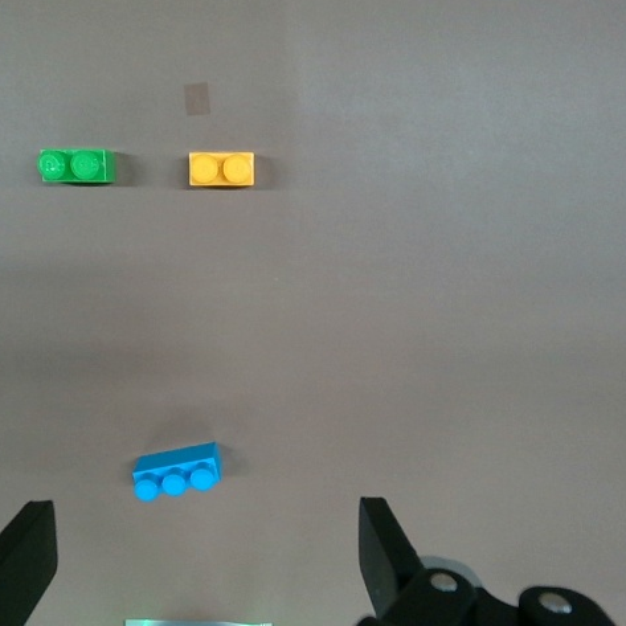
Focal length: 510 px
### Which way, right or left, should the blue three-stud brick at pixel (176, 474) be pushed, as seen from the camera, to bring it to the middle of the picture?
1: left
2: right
2

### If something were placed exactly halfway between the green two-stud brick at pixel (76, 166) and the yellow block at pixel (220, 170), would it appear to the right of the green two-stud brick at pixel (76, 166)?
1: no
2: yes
2

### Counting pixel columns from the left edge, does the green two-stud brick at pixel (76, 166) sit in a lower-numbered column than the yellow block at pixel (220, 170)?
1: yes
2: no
1

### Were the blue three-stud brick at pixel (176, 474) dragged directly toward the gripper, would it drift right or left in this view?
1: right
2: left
1

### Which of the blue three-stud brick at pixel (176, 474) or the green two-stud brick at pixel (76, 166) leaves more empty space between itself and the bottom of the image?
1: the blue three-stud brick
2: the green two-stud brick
2

